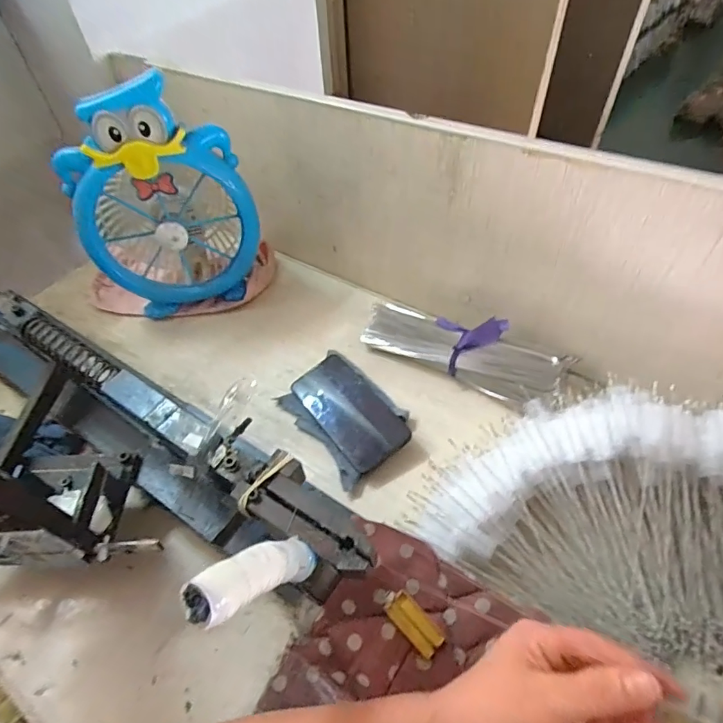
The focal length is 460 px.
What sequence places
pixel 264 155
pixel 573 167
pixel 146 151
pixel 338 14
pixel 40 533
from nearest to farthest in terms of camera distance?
pixel 40 533
pixel 573 167
pixel 146 151
pixel 264 155
pixel 338 14

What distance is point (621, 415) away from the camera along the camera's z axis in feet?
1.486

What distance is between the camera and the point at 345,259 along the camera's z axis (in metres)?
0.696

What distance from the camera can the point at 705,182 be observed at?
1.279ft

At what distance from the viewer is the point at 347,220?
0.647 meters

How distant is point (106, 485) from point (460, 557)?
338mm

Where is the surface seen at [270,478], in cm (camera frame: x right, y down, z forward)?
(-7.1, 9.1, 36.0)

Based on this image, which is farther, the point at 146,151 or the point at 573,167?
the point at 146,151

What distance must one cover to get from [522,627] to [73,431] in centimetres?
53.8

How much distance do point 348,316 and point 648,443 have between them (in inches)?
16.11

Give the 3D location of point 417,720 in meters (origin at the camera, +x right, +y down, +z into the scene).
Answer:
(0.033, 0.212, 0.273)

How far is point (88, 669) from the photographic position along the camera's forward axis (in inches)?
16.94

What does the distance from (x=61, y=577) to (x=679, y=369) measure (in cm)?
70.4

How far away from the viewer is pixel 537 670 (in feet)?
0.876

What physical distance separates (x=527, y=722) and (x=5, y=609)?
0.506 metres

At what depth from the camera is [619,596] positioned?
0.417 meters

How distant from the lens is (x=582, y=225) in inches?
18.45

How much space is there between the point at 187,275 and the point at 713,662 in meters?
0.772

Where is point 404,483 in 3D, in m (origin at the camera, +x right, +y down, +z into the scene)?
(0.049, 0.139, 0.525)

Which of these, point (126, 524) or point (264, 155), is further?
point (264, 155)

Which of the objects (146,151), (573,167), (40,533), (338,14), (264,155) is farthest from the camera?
(338,14)

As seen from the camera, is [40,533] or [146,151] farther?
[146,151]

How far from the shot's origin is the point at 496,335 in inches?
22.08
